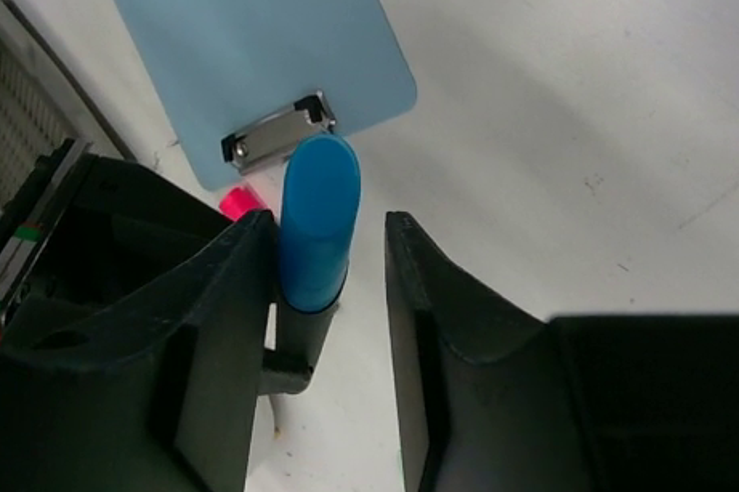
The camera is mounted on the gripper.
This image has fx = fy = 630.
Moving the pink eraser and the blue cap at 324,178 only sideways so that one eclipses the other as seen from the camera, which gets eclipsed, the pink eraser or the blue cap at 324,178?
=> The pink eraser.
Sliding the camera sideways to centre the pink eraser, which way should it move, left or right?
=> Left.
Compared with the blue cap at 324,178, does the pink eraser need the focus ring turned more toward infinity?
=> Yes.
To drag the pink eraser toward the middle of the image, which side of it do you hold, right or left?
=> Right.
